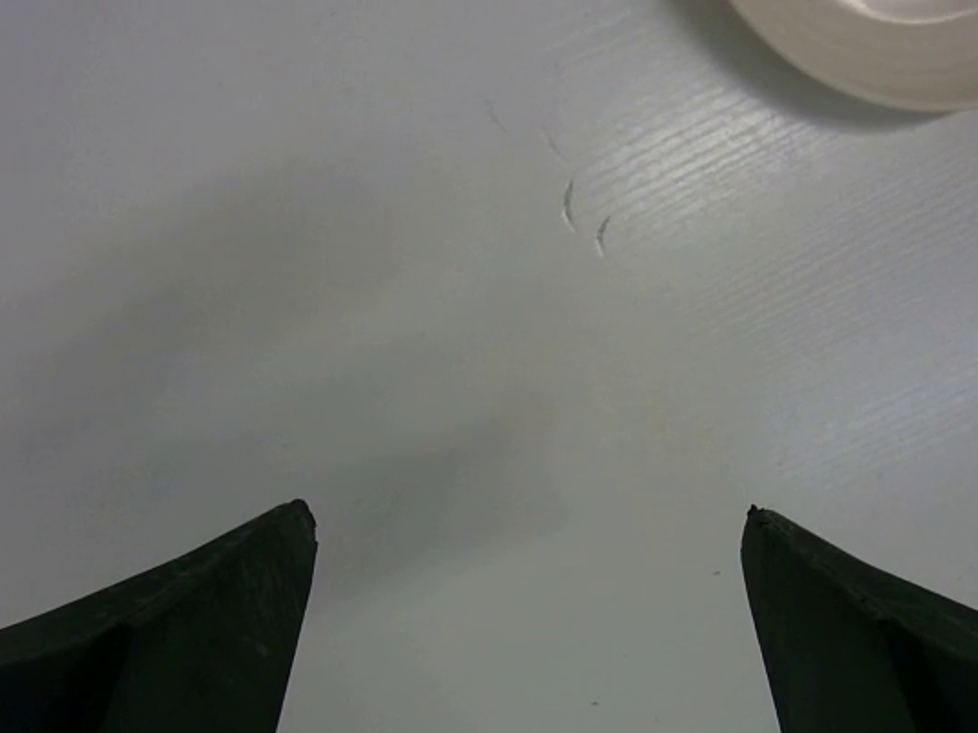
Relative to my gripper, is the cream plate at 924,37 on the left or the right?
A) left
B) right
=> B)
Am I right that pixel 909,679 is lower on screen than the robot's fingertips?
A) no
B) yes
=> B)
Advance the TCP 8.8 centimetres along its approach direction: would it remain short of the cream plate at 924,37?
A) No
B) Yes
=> B)
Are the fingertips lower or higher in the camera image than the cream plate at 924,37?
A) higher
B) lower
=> B)
